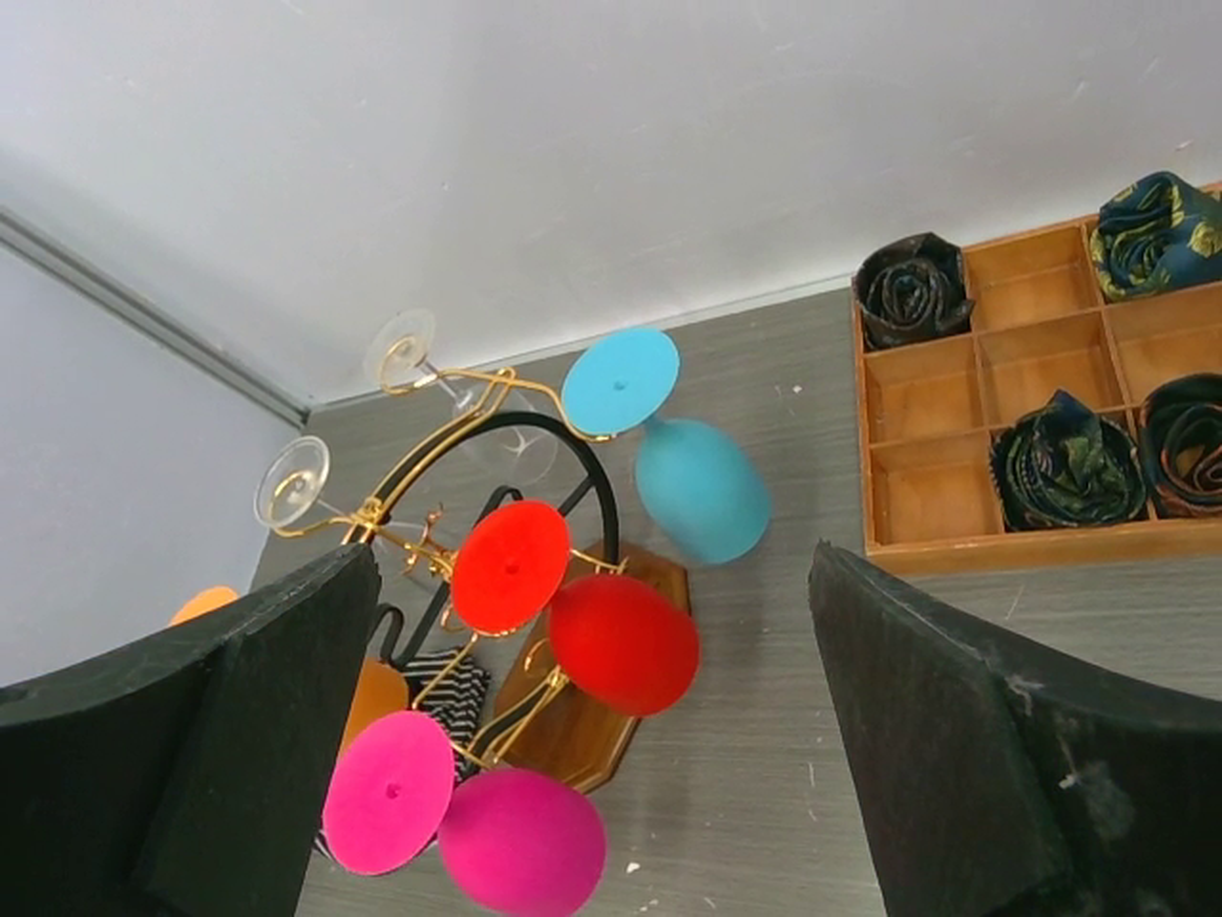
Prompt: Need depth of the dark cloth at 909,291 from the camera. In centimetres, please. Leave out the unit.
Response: 60.6

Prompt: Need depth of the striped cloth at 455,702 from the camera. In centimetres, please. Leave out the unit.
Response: 68.2

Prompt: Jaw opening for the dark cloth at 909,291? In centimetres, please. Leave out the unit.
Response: 8.0

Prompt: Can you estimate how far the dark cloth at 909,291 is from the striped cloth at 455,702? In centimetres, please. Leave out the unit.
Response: 52.9

